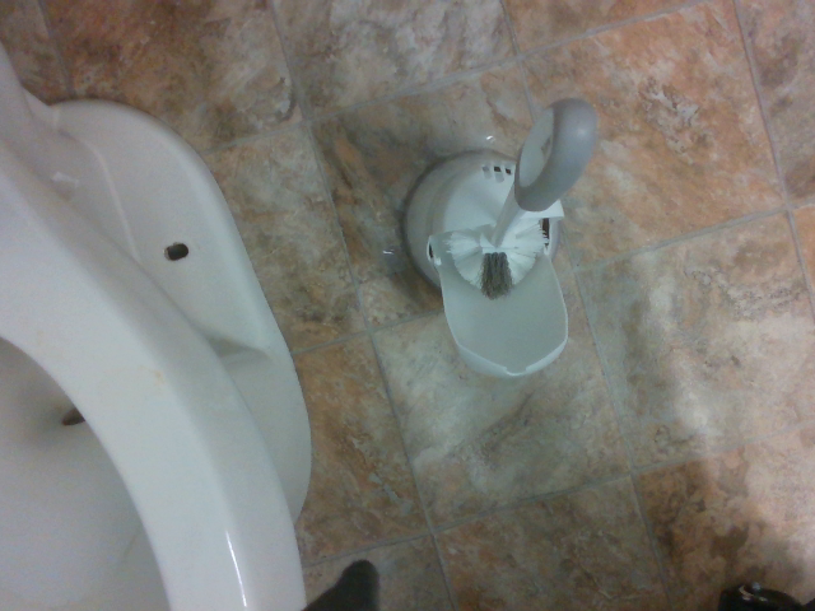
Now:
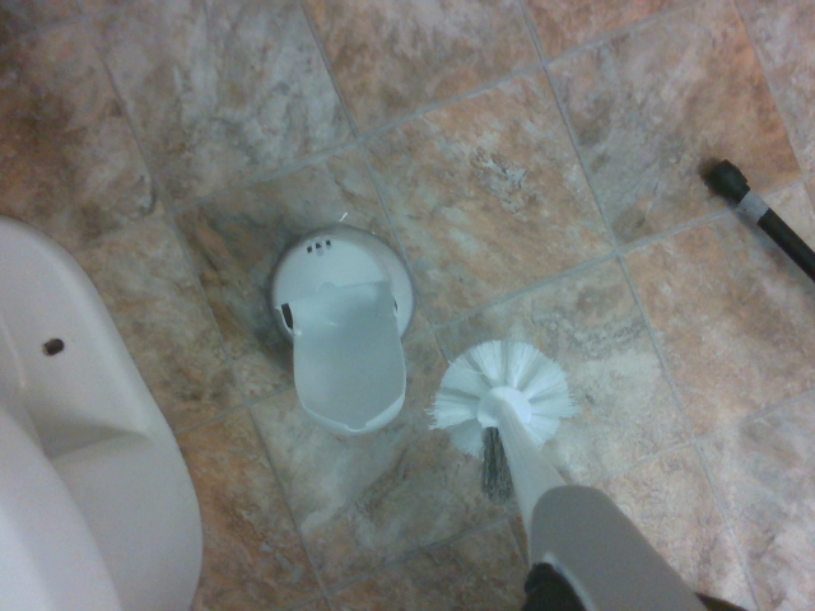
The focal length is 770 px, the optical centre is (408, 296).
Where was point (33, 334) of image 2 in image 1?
[157, 236]
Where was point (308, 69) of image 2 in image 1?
out of view
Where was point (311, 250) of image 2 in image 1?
[489, 175]
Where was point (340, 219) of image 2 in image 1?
[487, 144]
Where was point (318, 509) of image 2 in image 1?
[433, 446]
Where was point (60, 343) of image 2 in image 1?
[184, 248]
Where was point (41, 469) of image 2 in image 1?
[232, 387]
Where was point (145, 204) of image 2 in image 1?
[283, 109]
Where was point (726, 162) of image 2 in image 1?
out of view
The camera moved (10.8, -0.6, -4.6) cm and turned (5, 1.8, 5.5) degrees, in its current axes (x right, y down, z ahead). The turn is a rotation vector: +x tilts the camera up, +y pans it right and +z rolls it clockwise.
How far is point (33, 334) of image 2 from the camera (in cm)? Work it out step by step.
Same point in image 1: (157, 236)
Lens distortion: small
Without the rotation = (157, 236) rotated by (-5, -1.8, -5.5) degrees = (129, 329)
Shift in x = 129 - 33 = 96 px
Pixels from centre = 129 - 408 = -279 px
Depth = (focal length · move right - pixels from centre · move ahead) / shift = (770 · 10.8 - (-279) · (-4.6)) / 96 = (8316 - 1283.4) / 96 = 7032.6 / 96 = 73.3 cm
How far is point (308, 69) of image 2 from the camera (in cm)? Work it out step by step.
Same point in image 1: out of view, so can't triangulate
Estimated depth ≈ 76.2 cm
